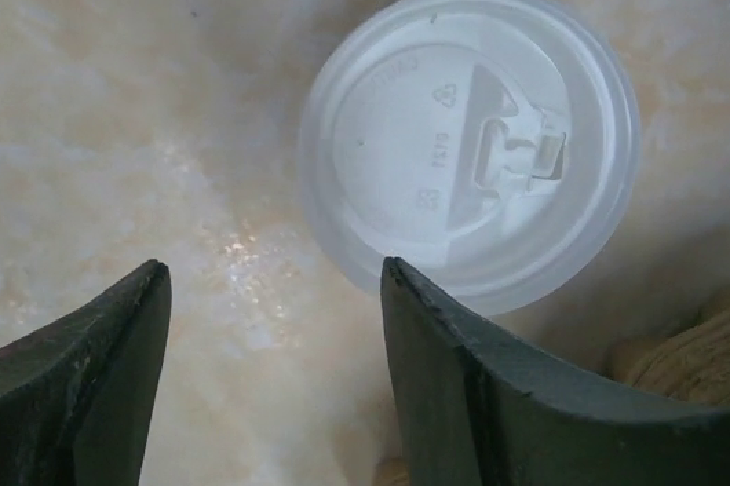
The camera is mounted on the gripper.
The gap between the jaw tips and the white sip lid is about 3.0 inches.
